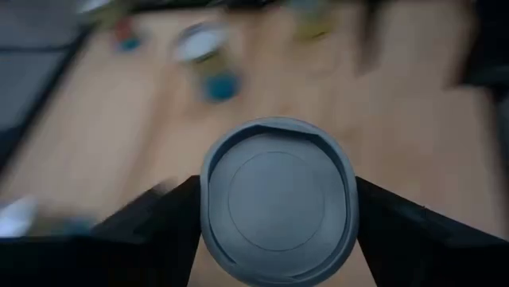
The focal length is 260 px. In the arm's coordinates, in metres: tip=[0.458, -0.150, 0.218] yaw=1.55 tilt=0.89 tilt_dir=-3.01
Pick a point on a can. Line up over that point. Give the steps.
Can: at (202, 52)
Where the gripper would land: (280, 191)
Offset right in the image ~ -0.103 m
Offset up in the image ~ 0.239 m
Image right, in the arm's axes = (cos(yaw), sin(yaw)) = (cos(1.55), sin(1.55)) = (0.021, 1.000)
Image up, in the arm's axes = (-sin(yaw), cos(yaw)) = (-1.000, 0.021)
Move = offset right * image right + offset up * image up = -0.103 * (0.021, 1.000) + 0.239 * (-1.000, 0.021) = (-0.241, -0.098) m
Goal = tip + move = (0.458, -0.150) + (-0.241, -0.098) = (0.217, -0.248) m
Distance to move = sqrt((-0.241)**2 + (-0.098)**2) = 0.260 m
Lined up already (within 0.02 m)? 0.260 >= 0.02, so no
